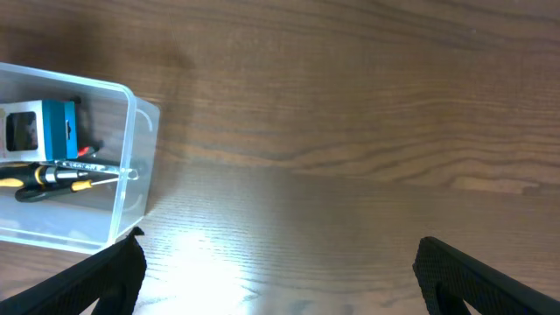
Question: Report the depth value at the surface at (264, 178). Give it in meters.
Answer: about 0.396 meters

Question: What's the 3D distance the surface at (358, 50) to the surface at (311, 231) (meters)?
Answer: about 0.259 meters

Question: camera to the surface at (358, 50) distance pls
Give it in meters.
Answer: about 0.388 meters

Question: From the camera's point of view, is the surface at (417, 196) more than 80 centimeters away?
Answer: no

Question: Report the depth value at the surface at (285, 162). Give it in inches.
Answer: about 15.5 inches

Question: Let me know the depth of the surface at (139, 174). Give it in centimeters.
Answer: about 35.1 centimeters

